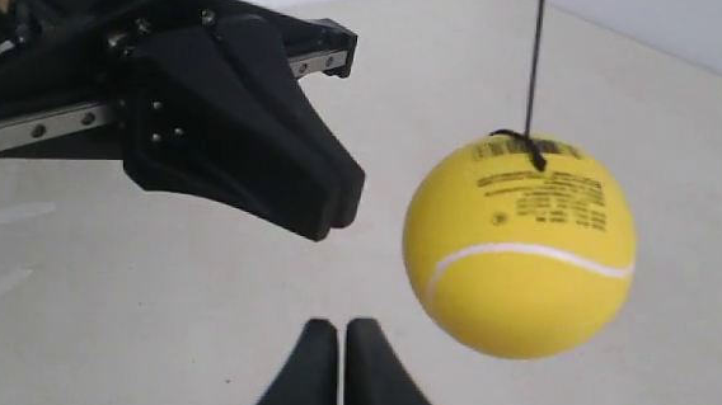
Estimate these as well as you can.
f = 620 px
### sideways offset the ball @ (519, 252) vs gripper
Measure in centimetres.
Approximately 3 centimetres to the right.

